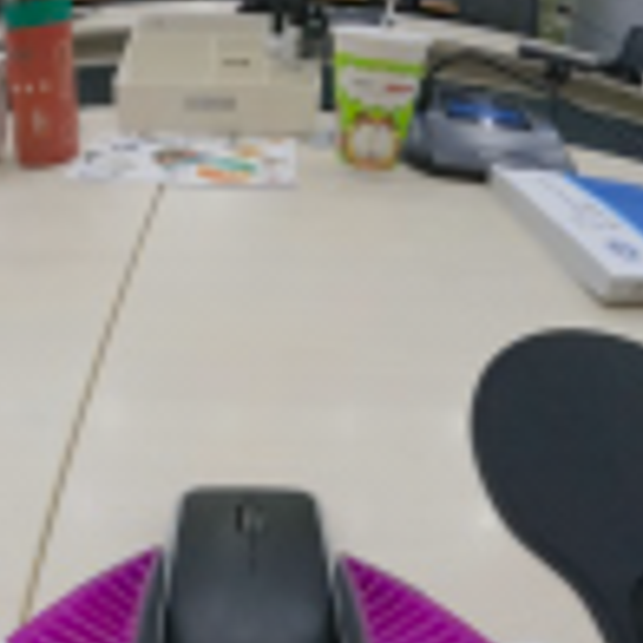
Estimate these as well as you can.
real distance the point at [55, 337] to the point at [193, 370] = 84 millimeters.
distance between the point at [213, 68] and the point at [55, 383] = 449 millimeters.
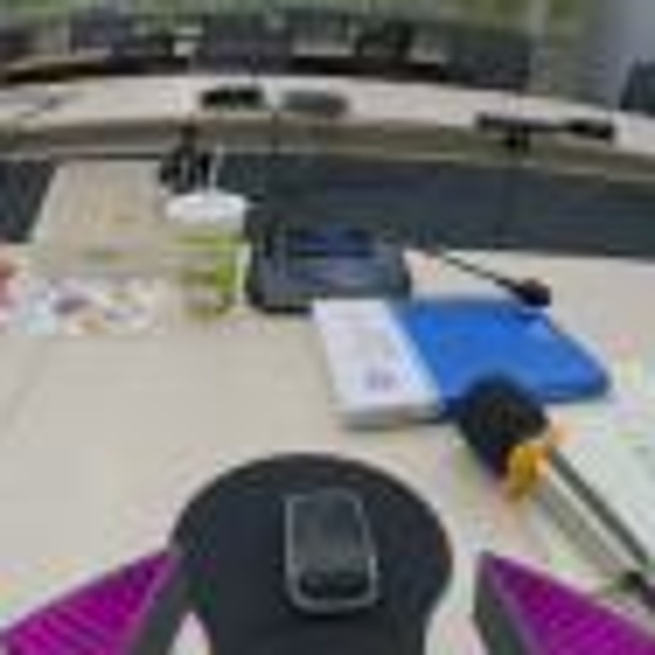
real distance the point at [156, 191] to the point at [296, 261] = 241 millimeters.
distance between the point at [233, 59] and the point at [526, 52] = 1593 millimeters.
